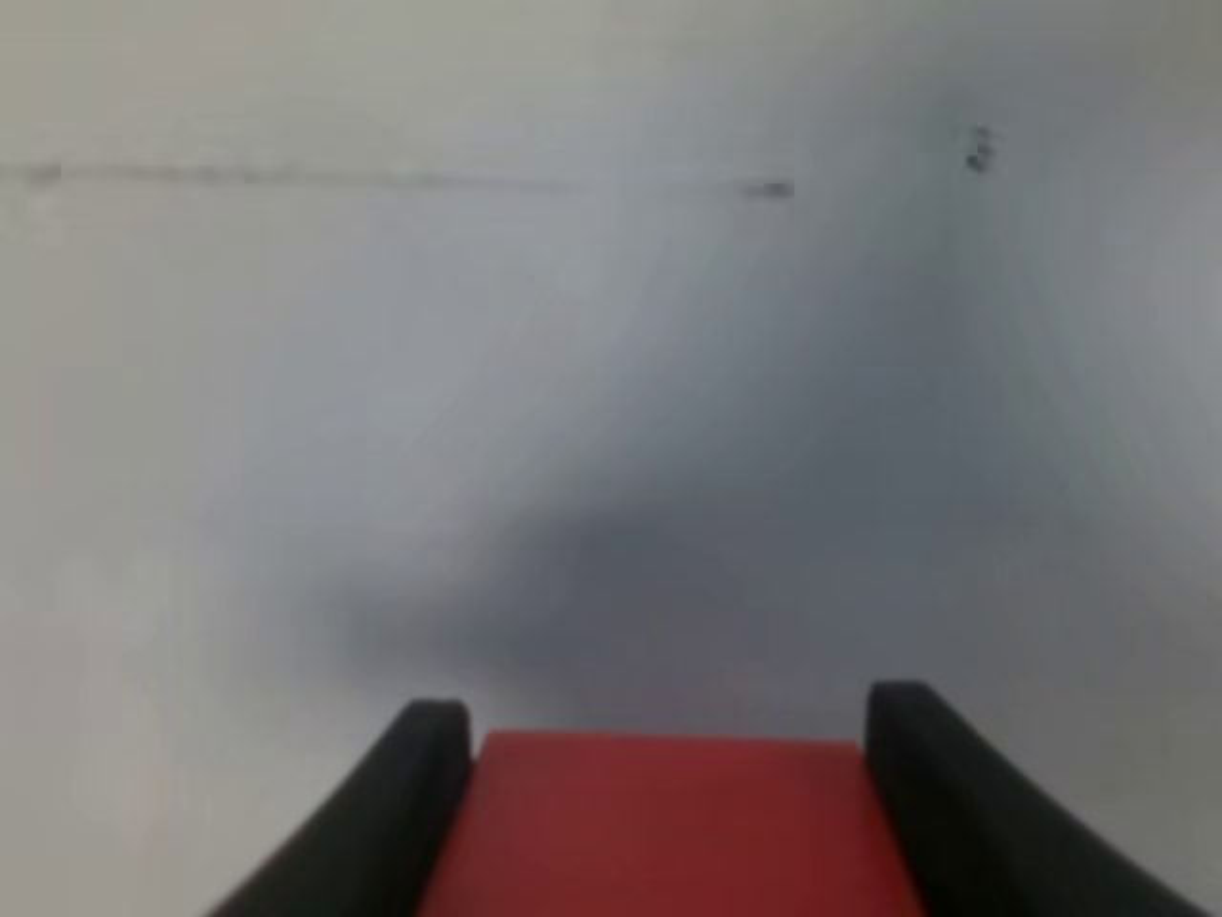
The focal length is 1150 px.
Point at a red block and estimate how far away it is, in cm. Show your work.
Position in the image: (579, 826)
Edge pixels: (455, 824), (886, 824)
Apparent size = 886 − 455 = 431 px
Real size ≈ 4.0 cm
Depth = focal length × real size / apparent size = 1150 × 4.0 / 431 = 10.7 cm
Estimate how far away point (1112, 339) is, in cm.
15.7
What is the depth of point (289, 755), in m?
0.17
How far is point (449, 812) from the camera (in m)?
0.11
